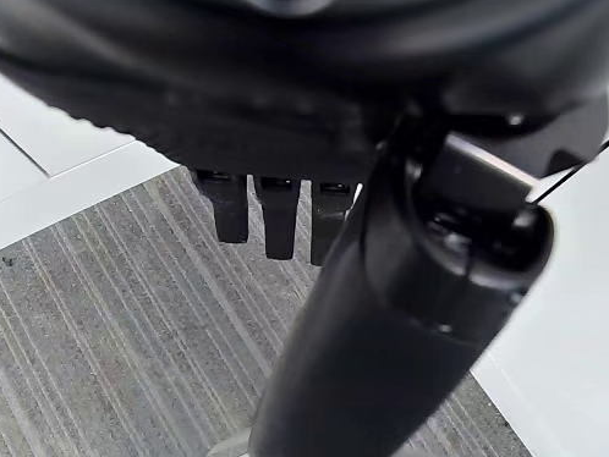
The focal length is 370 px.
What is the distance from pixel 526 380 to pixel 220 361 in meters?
0.456

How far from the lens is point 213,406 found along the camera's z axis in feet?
1.758

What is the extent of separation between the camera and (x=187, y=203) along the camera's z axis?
65.2cm

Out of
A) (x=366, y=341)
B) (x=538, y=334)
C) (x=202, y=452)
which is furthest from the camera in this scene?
(x=202, y=452)

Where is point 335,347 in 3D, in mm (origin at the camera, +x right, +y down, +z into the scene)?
(5, 20, 61)

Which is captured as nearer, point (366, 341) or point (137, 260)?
point (366, 341)

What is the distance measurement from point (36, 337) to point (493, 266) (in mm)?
673

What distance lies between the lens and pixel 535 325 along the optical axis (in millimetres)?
402

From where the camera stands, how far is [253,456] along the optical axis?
8.5 centimetres

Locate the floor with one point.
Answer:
(56, 348)

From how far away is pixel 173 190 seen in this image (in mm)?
660

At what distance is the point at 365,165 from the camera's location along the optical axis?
0.067 metres

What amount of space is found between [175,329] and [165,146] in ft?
1.819

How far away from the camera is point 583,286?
0.304 metres

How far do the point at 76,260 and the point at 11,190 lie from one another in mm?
124

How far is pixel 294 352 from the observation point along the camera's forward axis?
0.070 metres

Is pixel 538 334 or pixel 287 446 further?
pixel 538 334

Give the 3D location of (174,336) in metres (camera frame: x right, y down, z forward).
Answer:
(-0.195, 0.164, 0.568)
